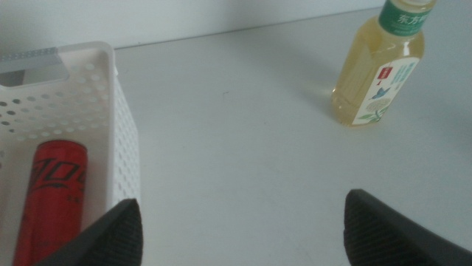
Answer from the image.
fingertips to the tea bottle at (380, 66), full move in tool frame pls
(in centimetres) right: 14.0 / up: 1.4 / forward: 23.6
Do you know how far the fingertips are from the red can at (48, 193) in centimetres? Digits only. 27.0
